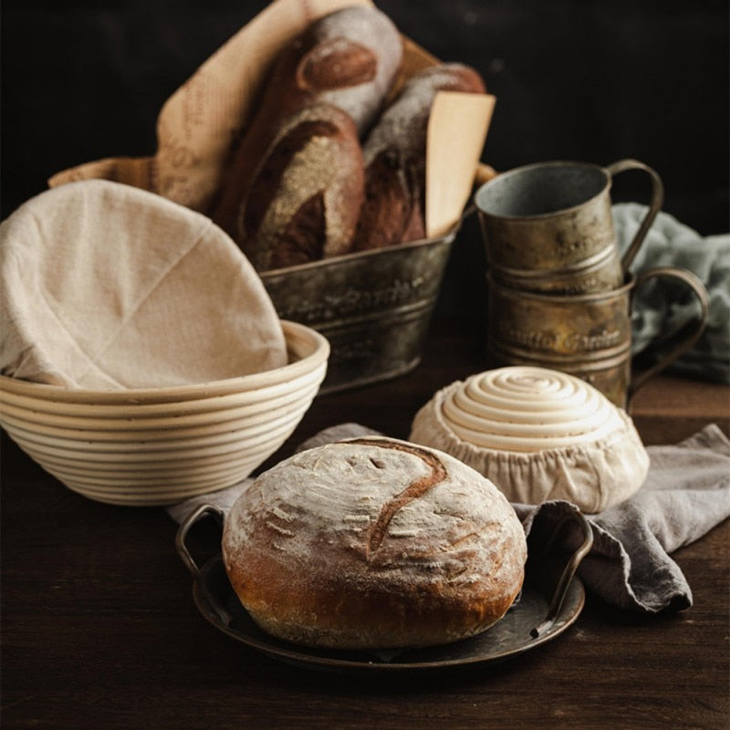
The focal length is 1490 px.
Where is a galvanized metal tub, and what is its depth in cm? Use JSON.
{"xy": [365, 307], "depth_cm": 142.7}
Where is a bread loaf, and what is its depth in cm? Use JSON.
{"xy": [373, 547], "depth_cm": 91.6}
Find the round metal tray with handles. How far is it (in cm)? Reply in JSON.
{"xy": [494, 643], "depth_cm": 92.9}
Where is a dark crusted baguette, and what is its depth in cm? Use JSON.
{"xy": [307, 80], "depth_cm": 149.7}
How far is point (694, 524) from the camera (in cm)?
110.1
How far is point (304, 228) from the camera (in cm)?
139.6
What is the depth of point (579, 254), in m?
1.338
